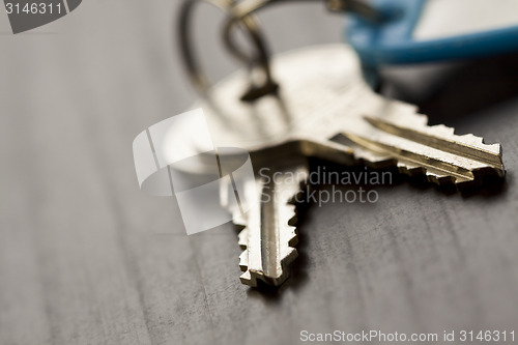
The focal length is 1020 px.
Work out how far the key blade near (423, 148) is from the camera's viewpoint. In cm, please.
14.0
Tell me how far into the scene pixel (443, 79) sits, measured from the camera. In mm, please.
160
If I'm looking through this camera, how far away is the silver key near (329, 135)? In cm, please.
15.0
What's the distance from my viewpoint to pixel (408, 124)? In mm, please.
145
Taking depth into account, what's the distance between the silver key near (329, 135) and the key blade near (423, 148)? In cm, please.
1.6
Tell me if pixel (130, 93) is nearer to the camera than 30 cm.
yes
